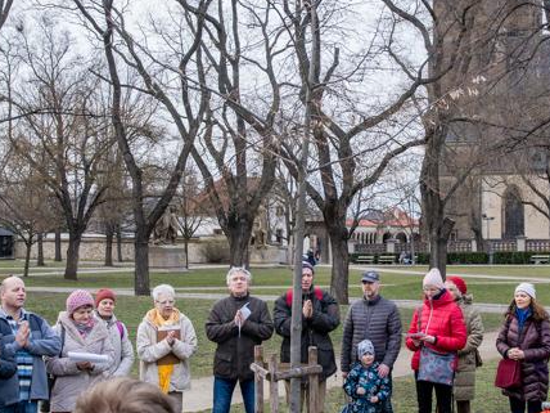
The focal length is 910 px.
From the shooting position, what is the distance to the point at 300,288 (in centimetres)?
617

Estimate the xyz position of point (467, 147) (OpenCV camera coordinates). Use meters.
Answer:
(4.56, -1.40, 21.26)

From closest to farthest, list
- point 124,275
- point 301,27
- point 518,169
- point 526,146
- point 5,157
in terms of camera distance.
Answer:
point 301,27 → point 526,146 → point 518,169 → point 5,157 → point 124,275

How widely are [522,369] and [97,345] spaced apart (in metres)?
4.01

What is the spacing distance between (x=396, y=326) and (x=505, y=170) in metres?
12.1

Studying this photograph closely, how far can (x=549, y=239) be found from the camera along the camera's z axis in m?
70.6

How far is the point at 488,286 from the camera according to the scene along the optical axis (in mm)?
34195

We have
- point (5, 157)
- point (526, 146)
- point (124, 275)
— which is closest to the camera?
point (526, 146)

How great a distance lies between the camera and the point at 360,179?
64.9 feet

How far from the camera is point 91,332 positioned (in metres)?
8.05

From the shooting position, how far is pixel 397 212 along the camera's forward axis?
25242mm

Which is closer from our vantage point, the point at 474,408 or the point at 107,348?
the point at 107,348

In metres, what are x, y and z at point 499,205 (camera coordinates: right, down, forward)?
(19.29, -0.10, 77.03)

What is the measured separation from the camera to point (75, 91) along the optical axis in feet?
103

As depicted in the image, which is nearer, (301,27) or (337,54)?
(301,27)

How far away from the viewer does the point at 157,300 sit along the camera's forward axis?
8.74m

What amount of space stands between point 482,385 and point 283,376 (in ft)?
26.9

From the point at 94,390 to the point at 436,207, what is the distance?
23.2 m

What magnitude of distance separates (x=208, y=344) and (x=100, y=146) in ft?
65.2

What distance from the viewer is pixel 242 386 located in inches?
350

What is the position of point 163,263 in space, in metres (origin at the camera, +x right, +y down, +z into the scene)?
(-6.57, 3.36, 55.89)

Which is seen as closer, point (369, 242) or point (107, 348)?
point (107, 348)

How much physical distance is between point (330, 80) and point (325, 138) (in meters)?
1.28
